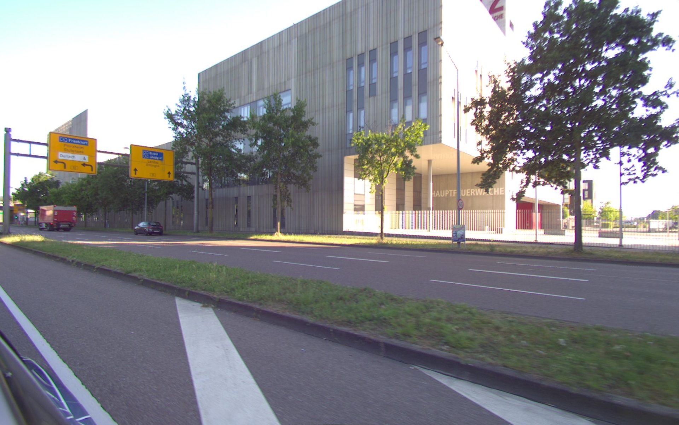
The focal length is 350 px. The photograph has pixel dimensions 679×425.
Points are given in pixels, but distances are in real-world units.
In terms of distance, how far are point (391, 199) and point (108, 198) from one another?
41928 millimetres

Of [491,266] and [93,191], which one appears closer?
[491,266]

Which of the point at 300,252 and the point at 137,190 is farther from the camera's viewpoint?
the point at 137,190

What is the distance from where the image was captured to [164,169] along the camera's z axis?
112ft

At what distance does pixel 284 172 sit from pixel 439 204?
24537mm

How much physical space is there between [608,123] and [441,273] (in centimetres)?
1177

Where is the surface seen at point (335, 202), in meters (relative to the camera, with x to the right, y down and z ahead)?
(0.08, -0.80, 33.29)

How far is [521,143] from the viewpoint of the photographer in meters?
17.8

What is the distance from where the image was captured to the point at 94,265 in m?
10.1

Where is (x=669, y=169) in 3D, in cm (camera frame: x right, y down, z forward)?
(1320, -158, 1388)

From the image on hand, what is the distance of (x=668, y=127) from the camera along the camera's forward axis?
13.7 metres

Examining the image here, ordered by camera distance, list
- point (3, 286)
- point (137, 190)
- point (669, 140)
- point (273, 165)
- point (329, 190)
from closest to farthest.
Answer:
1. point (3, 286)
2. point (669, 140)
3. point (273, 165)
4. point (329, 190)
5. point (137, 190)

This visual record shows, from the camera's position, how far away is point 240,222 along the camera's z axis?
141 ft

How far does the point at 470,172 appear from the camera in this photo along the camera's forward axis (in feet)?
142

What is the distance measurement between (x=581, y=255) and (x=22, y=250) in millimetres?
24741

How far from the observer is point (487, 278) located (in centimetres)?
933

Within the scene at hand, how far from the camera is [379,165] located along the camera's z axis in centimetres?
2206

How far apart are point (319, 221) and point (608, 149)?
23778 millimetres

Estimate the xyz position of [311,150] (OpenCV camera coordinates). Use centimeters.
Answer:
(-184, -483, 2875)

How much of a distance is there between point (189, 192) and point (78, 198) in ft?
104

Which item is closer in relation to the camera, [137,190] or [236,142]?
[236,142]

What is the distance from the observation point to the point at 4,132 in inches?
1009

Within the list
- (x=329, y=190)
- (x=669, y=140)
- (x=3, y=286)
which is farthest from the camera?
(x=329, y=190)
